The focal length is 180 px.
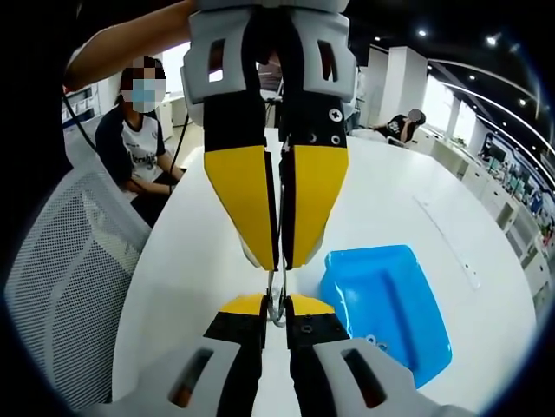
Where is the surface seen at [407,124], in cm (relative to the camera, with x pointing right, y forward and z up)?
(149.6, 158.0, 102.8)

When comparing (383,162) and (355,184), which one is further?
(383,162)

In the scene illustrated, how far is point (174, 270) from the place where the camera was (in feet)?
0.659

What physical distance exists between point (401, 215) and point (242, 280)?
331 mm

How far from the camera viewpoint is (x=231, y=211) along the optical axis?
0.204 ft

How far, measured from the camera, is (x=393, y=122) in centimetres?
179.4

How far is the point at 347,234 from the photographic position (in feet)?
0.902

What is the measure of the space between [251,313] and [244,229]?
0.149 feet

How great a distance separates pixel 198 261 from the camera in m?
0.217

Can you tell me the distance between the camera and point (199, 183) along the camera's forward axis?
353 mm

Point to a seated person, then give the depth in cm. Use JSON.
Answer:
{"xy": [140, 143], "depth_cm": 57.5}

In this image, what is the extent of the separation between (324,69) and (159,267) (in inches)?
10.45

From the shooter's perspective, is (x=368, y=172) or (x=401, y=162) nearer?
(x=368, y=172)

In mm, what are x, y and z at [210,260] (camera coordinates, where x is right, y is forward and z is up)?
(-90, 221, -62)

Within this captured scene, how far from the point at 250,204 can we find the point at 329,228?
0.240 meters

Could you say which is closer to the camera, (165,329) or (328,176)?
(328,176)

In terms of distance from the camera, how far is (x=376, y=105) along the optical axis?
11.364 feet

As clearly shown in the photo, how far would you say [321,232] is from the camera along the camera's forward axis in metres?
0.068
